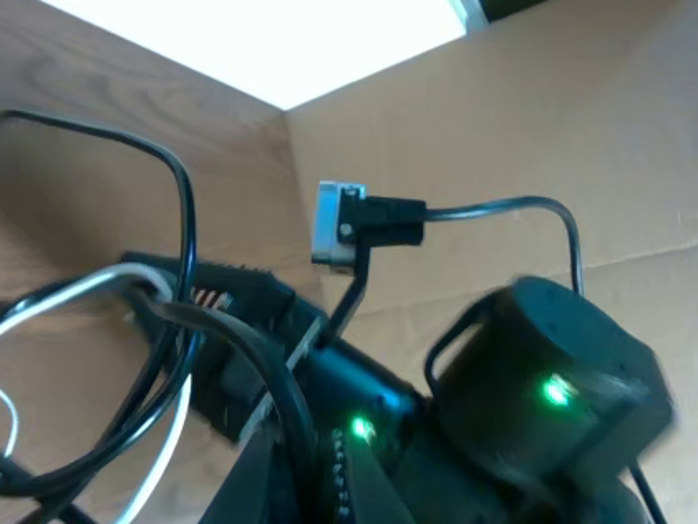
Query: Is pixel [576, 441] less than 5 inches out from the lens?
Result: no
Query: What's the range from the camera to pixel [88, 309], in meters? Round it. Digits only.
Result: 0.52
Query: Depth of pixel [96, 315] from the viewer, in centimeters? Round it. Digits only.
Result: 53
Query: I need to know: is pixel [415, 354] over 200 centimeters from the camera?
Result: no
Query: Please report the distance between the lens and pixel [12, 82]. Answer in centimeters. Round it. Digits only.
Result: 49
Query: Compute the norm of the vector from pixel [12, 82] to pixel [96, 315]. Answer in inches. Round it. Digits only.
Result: 9
